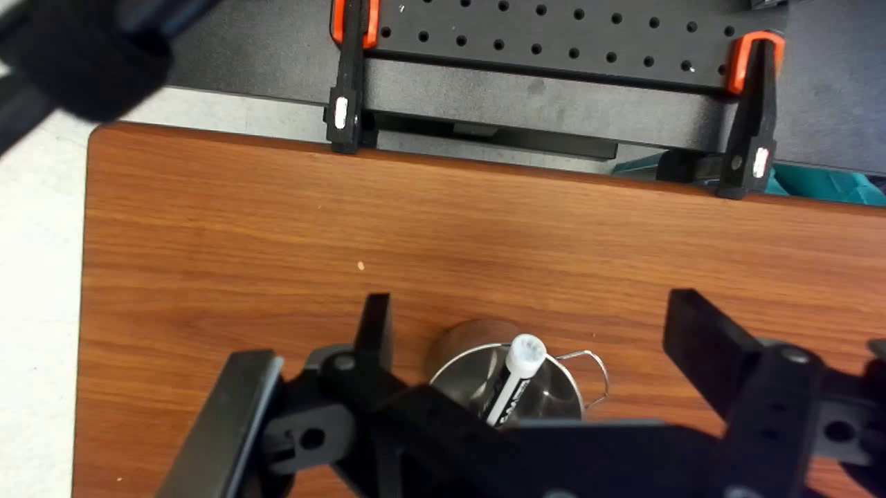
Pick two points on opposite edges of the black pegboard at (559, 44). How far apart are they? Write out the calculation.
Real size ≈ 23.8 cm
Edges: (377, 44), (731, 44)
Size in the image = 731 - 377 = 354 px
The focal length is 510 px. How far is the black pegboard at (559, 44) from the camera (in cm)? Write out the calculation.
Depth = focal length * real size / size in the image = 510 * 23.8 / 354 = 34.3 cm
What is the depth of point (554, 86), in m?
0.35
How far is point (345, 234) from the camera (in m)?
0.34
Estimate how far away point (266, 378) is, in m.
0.10
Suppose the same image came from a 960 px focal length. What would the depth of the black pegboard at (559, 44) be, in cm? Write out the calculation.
Depth = focal length * real size / size in the image = 960 * 23.8 / 354 = 64.5 cm
